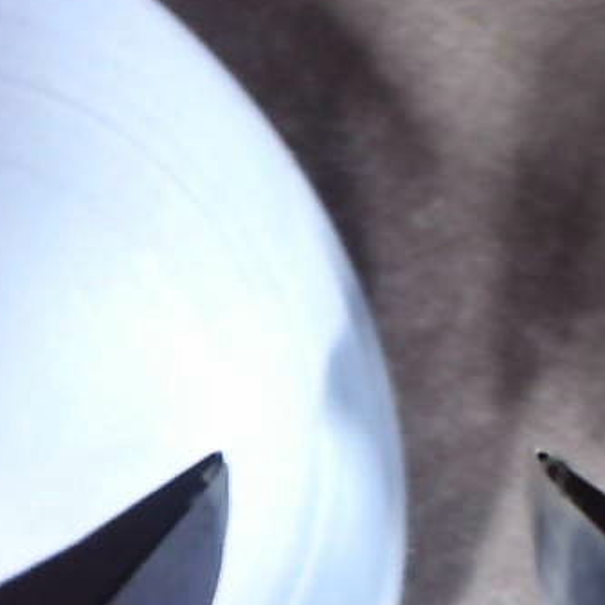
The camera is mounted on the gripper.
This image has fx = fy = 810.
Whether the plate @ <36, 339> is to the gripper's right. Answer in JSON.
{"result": false}

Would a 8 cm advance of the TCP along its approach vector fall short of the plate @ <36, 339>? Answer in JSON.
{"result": false}

